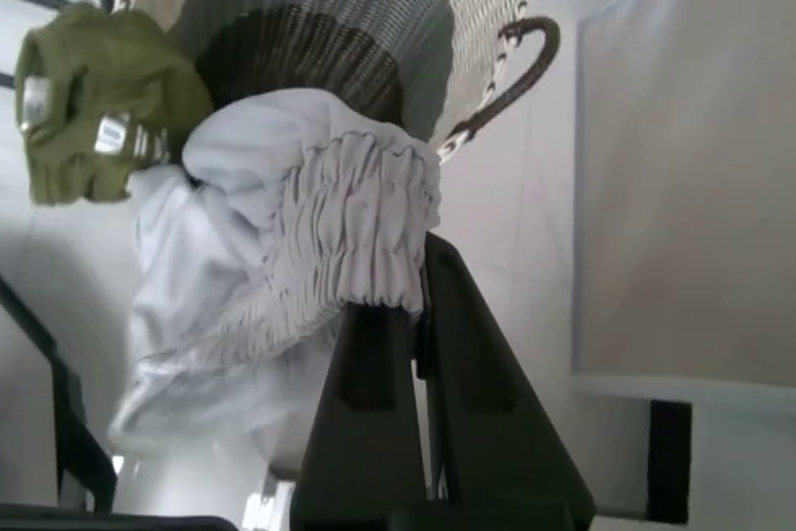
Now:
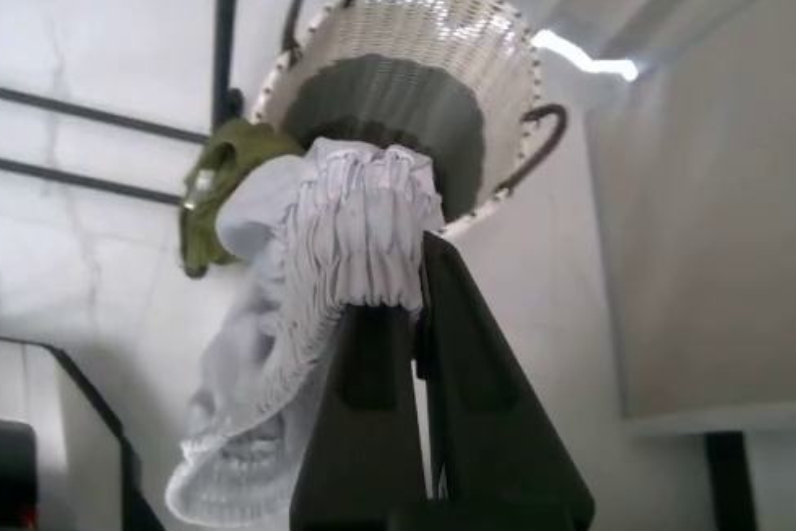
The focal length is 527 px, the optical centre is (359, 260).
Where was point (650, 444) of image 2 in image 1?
[595, 399]
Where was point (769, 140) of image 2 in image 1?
[789, 80]
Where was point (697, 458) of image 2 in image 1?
[641, 419]
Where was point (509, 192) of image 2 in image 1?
[470, 135]
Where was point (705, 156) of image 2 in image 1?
[710, 91]
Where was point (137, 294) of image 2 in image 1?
[17, 213]
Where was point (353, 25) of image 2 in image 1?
out of view
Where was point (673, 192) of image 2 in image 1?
[665, 130]
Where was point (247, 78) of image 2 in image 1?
out of view
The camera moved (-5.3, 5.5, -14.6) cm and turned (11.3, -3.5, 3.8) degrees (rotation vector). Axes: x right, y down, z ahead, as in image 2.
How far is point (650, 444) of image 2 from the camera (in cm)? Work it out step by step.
Same point in image 1: (595, 399)
Lens distortion: small
Corrected for the turn = (595, 399) rotated by (-11.3, 3.5, -3.8) degrees = (668, 505)
Disparity in y = 505 − 444 = 61 px
Pixels from centre = 505 − 260 = 245 px
Depth = (focal length × move down − pixels from centre × move ahead) / disparity = (527 × 5.5 − 245 × (-14.6)) / 61 = (2898.5 − (-3577)) / 61 = 6475.5 / 61 = 106.2 cm
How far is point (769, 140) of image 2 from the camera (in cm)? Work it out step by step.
Same point in image 1: (789, 80)
Lens distortion: too large to triangulate
Estimated depth ≈ 91.9 cm
